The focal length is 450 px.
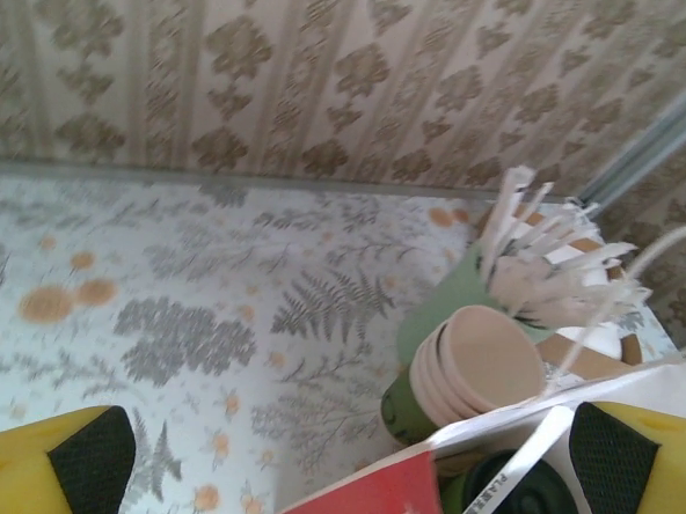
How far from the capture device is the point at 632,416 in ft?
0.27

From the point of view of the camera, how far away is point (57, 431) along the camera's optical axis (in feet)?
0.26

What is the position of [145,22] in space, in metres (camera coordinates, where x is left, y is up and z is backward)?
(0.184, 0.218, -0.417)

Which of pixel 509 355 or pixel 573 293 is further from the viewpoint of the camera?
pixel 509 355

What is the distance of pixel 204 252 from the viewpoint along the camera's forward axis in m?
0.49

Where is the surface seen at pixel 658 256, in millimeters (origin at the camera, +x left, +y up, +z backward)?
(-551, 1, -782)

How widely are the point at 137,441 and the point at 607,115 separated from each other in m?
0.77

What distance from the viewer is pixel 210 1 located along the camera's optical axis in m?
0.42

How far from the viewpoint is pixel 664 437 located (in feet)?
0.24

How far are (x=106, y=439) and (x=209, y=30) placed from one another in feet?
1.46

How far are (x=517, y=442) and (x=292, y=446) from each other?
19.3cm

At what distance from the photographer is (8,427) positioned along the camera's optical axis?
1.118ft

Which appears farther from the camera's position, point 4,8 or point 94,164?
point 94,164

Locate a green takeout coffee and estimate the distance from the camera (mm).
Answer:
[403, 412], 396 mm

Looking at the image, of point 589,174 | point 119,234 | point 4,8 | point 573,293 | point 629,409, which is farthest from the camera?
point 589,174

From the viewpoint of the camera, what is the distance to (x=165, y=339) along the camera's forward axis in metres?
0.42

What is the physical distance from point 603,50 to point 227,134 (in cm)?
49.9

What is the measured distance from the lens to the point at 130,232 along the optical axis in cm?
47.5
